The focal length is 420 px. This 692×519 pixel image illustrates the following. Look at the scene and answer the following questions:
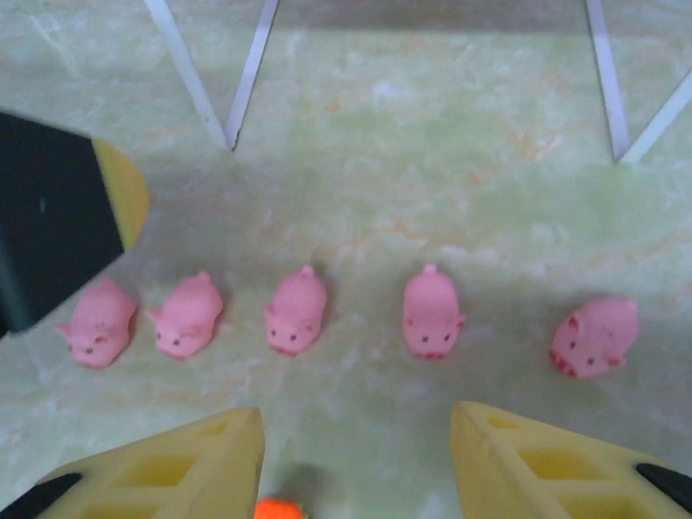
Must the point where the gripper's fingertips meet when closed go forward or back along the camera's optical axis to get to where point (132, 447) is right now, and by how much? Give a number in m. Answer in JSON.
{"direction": "back", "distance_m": 0.021}

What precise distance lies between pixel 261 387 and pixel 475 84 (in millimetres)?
272

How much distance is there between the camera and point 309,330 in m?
0.228

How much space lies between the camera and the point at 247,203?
29.2 cm

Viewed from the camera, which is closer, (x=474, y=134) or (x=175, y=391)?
(x=175, y=391)

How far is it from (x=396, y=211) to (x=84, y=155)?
193 mm

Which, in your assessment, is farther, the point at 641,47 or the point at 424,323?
the point at 641,47

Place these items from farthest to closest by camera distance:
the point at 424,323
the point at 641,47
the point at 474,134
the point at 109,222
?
the point at 641,47 → the point at 474,134 → the point at 424,323 → the point at 109,222

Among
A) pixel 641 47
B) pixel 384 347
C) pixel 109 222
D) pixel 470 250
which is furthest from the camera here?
pixel 641 47

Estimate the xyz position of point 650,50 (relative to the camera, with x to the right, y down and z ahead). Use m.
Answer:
(0.241, -0.168, 0.333)

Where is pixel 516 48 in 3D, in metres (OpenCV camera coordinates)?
(0.138, -0.175, 0.343)

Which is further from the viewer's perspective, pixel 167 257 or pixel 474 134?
pixel 474 134

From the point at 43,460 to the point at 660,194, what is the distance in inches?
15.92

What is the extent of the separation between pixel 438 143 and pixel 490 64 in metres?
0.093

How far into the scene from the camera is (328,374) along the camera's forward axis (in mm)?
238

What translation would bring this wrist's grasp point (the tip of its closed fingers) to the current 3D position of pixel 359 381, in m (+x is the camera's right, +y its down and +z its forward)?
(0.004, 0.031, 0.142)

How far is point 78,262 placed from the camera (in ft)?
0.396

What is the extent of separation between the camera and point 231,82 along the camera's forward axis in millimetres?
345

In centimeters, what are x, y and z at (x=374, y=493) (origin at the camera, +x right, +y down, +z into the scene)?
(1.3, 11.7, 21.0)

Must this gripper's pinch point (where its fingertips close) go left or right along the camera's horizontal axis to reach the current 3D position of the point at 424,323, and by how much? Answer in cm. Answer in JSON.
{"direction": "right", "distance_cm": 3.8}

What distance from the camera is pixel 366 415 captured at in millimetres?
227

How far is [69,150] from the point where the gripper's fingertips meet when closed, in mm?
108

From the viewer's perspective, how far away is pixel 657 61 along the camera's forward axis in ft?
1.073

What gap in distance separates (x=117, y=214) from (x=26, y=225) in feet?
0.087

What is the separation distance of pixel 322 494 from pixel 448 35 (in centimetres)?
35.5

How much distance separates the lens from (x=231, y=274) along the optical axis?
0.269 metres

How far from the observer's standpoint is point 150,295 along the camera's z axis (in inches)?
10.45
